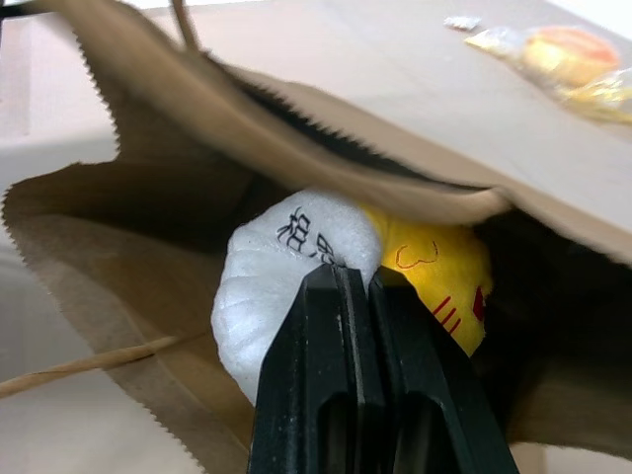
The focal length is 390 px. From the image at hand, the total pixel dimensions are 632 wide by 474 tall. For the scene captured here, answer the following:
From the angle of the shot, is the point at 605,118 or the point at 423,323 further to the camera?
the point at 605,118

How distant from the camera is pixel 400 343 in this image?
6.4cm

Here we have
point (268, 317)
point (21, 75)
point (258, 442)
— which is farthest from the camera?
point (21, 75)

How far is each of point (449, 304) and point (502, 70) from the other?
44.0 centimetres

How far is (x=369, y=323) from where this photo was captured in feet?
0.231

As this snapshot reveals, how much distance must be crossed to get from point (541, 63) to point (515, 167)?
0.175 m

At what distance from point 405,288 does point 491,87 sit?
0.412m

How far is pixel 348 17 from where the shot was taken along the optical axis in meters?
0.512

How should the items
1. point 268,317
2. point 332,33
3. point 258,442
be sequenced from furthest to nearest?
point 332,33 → point 268,317 → point 258,442

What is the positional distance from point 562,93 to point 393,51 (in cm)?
18.4

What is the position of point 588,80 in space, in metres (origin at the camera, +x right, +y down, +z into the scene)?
(0.280, -0.161, 0.393)

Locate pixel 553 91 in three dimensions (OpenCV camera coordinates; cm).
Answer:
(25.4, -15.5, 40.7)

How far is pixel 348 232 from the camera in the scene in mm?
100

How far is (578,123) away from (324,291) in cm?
41.8

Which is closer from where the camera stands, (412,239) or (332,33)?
(412,239)

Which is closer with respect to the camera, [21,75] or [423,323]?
[423,323]

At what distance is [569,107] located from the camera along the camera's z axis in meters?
0.391

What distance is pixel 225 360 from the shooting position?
0.308 ft

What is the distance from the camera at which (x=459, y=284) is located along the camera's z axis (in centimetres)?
10.9

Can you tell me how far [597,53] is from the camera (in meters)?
0.411

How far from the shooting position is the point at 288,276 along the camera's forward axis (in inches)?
3.94

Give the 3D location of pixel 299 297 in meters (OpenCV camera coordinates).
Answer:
(-0.003, 0.013, 0.085)
